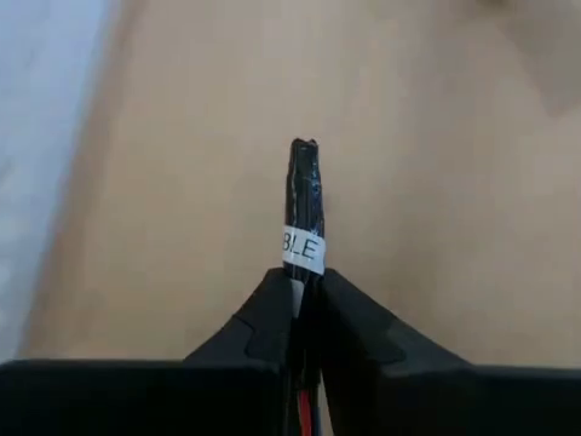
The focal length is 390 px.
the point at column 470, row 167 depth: 12.9 centimeters
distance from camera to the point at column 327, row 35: 14.4 centimeters
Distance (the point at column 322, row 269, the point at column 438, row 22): 10.0 centimeters
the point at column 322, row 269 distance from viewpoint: 9.6 centimeters
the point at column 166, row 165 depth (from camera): 15.5 centimeters
